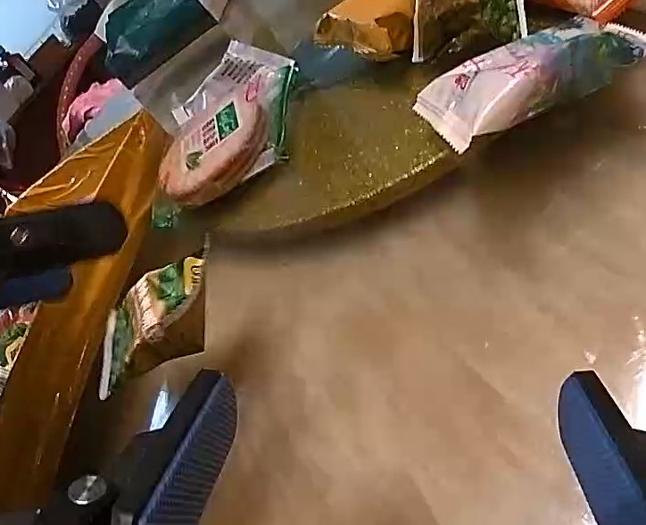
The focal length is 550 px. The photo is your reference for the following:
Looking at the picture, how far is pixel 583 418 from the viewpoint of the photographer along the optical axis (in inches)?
3.69

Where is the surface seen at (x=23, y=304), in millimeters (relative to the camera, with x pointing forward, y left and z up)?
(216, 132, -20)

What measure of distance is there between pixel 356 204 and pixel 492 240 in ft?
0.206

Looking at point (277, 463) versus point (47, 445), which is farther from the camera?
point (47, 445)

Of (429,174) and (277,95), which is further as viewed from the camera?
(277,95)

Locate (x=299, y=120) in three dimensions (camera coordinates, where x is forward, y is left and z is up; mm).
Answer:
(307, 14, 80)

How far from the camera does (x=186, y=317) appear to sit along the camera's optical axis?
20.9 cm

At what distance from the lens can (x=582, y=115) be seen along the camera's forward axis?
0.671 feet

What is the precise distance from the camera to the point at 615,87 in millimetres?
201

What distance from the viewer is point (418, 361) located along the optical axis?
0.616 feet

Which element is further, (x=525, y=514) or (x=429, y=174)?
(x=429, y=174)

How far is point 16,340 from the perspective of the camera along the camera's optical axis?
0.857 ft

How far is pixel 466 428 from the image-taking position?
0.162 m

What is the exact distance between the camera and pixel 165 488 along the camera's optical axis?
82 millimetres

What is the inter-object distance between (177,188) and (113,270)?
0.186 ft

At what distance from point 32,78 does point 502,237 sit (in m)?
1.549

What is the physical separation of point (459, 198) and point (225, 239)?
148mm

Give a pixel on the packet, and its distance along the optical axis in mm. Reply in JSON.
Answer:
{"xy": [154, 312], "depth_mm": 209}
